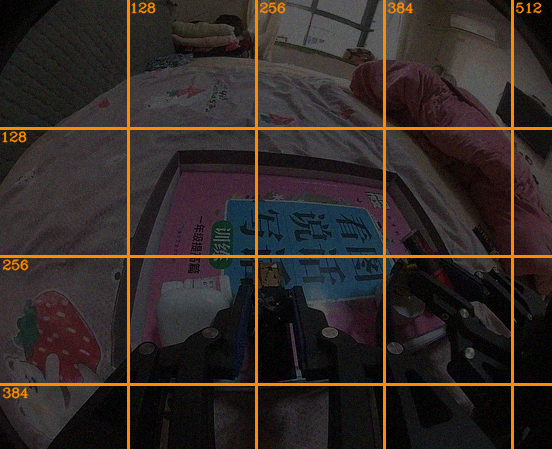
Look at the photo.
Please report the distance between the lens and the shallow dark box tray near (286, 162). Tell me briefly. I'd say 0.247 metres.
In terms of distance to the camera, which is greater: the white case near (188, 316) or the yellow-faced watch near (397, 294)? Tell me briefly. That would be the yellow-faced watch.
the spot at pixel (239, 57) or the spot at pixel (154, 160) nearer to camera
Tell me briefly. That's the spot at pixel (154, 160).
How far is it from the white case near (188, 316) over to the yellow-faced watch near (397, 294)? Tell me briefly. About 0.166 metres apart.
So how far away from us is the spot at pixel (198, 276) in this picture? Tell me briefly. 0.159 metres from the camera.
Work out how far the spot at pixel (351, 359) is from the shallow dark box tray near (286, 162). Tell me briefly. 0.229 metres
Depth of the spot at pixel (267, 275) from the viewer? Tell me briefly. It's roughly 0.146 metres from the lens.
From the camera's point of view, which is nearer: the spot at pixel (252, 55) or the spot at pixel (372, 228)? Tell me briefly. Going with the spot at pixel (372, 228).
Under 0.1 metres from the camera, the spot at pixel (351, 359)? Yes.
